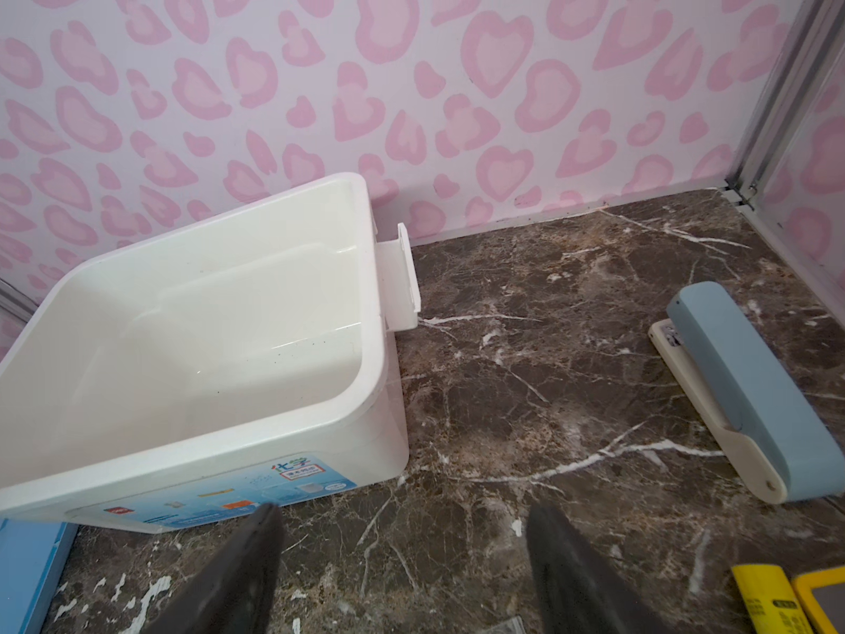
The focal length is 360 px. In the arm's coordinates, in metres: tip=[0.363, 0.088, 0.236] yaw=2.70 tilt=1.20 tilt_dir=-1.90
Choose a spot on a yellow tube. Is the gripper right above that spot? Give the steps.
Yellow tube: at (776, 613)
Going straight down, the gripper lands at: (483, 600)
Error right in the image ≈ 0.168 m
Error up in the image ≈ -0.011 m
Image right, in the arm's axes = (cos(yaw), sin(yaw)) = (cos(2.70), sin(2.70)) = (-0.904, 0.427)
Image up, in the arm's axes = (-sin(yaw), cos(yaw)) = (-0.427, -0.904)
Move = error right * image right + error up * image up = 0.168 * (-0.904, 0.427) + (-0.011) * (-0.427, -0.904) = (-0.147, 0.082) m
Target = tip + move = (0.363, 0.088) + (-0.147, 0.082) = (0.216, 0.170) m
Length of the move = sqrt((-0.147)^2 + 0.082^2) = 0.168 m
Lined up (within 0.02 m)? 0.168 >= 0.02, so no
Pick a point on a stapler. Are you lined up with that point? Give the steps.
Stapler: at (782, 452)
Going straight down, the gripper lands at: (483, 600)
Error right in the image ≈ 0.204 m
Error up in the image ≈ 0.062 m
Image right, in the arm's axes = (cos(yaw), sin(yaw)) = (cos(2.70), sin(2.70)) = (-0.904, 0.427)
Image up, in the arm's axes = (-sin(yaw), cos(yaw)) = (-0.427, -0.904)
Move = error right * image right + error up * image up = 0.204 * (-0.904, 0.427) + 0.062 * (-0.427, -0.904) = (-0.211, 0.031) m
Target = tip + move = (0.363, 0.088) + (-0.211, 0.031) = (0.152, 0.119) m
Length of the move = sqrt((-0.211)^2 + 0.031^2) = 0.213 m
Lined up (within 0.02 m)? 0.213 >= 0.02, so no
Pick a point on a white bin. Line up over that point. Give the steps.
White bin: at (191, 390)
Going straight down, the gripper lands at: (483, 600)
Error right in the image ≈ -0.331 m
Error up in the image ≈ 0.206 m
Image right, in the arm's axes = (cos(yaw), sin(yaw)) = (cos(2.70), sin(2.70)) = (-0.904, 0.427)
Image up, in the arm's axes = (-sin(yaw), cos(yaw)) = (-0.427, -0.904)
Move = error right * image right + error up * image up = -0.331 * (-0.904, 0.427) + 0.206 * (-0.427, -0.904) = (0.211, -0.328) m
Target = tip + move = (0.363, 0.088) + (0.211, -0.328) = (0.574, -0.240) m
Length of the move = sqrt(0.211^2 + (-0.328)^2) = 0.390 m
Lined up before the move (within 0.02 m)? 0.390 >= 0.02, so no
